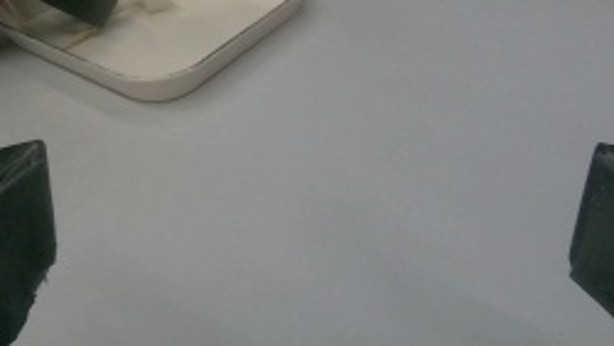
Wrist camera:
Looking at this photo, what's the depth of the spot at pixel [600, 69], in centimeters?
approx. 29.0 centimeters
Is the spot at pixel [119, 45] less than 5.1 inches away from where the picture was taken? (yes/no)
no
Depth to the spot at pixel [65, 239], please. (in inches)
approx. 7.7 inches
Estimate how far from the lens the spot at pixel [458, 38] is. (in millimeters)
approx. 310 millimeters
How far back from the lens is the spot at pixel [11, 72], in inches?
approx. 10.8 inches
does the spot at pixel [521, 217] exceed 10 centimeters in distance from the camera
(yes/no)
yes
